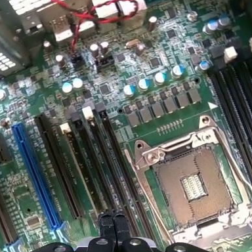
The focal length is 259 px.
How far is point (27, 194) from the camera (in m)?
0.22
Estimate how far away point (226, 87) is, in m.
0.21
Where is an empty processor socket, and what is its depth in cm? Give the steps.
Position in the image: (194, 185)
Endpoints: (181, 155), (207, 220)
Apparent size = √((207 − 181)² + (220 − 155)²) = 70 px
Real size ≈ 5.7 cm
Depth = focal length × real size / apparent size = 259 × 5.7 / 70 = 21.1 cm
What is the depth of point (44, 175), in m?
0.22
